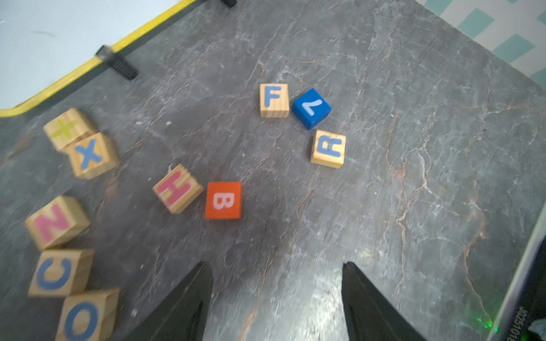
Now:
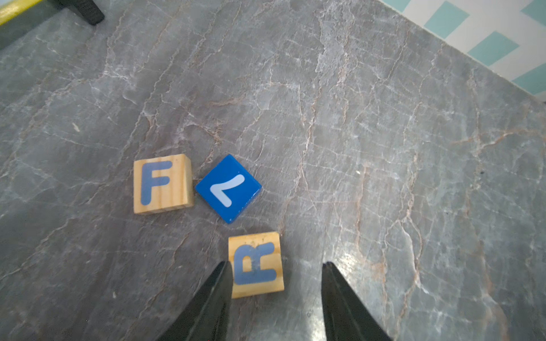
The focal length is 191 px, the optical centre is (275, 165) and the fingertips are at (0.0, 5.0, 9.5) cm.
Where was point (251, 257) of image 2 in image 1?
[327, 142]
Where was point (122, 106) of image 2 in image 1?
[246, 56]
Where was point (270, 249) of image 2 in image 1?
[339, 142]
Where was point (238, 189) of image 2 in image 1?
[318, 107]
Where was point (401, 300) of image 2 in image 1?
[412, 193]
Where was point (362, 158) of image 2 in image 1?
[396, 107]
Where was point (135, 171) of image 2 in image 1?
[260, 89]
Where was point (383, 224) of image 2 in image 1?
[405, 148]
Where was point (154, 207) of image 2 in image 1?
[271, 109]
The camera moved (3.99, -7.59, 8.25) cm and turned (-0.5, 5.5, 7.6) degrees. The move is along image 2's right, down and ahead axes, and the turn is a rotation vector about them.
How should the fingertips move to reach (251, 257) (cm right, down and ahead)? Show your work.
Same point in image 1: (327, 142)
Lens distortion: small
With the camera's turn undone = (327, 142) rotated by (0.5, -5.5, -7.6) degrees = (304, 135)
Disparity in y = 135 - 257 = -122 px
Pixels from centre = 135 - 165 = -30 px
Depth = (focal length × move down - pixels from centre × move ahead) / disparity = (191 × (-7.59) - (-30) × 8.25) / (-122) = (-1449.69 - (-247.5)) / (-122) = -1202.19 / (-122) = 9.9 cm
Right of the camera ≈ -1.3 cm
Down from the camera ≈ 4.4 cm
Offset = (right, down, depth) - fingertips = (-1.3, 4.4, 9.9) - (0.0, 5.0, 9.5) = (-1.3, -0.6, 0.4) cm
Between the fingers? maybe
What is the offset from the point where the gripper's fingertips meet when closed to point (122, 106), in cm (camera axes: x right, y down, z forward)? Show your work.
Same point in image 1: (246, 56)
Lens distortion: small
With the camera's turn undone = (246, 56) rotated by (0.5, -5.5, -7.6) degrees = (212, 57)
Disparity in x = 212 - 122 = 90 px
Pixels from centre = 212 - 275 = -63 px
Depth = (focal length × move right - pixels from centre × move ahead) / disparity = (191 × 3.99 - (-63) × 8.25) / 90 = (762.09 - (-519.75)) / 90 = 1281.84 / 90 = 14.2 cm
Right of the camera ≈ -11.4 cm
Down from the camera ≈ -4.1 cm
Offset = (right, down, depth) - fingertips = (-11.4, -4.1, 14.2) - (0.0, 5.0, 9.5) = (-11.4, -9.1, 4.7) cm
Between the fingers? no
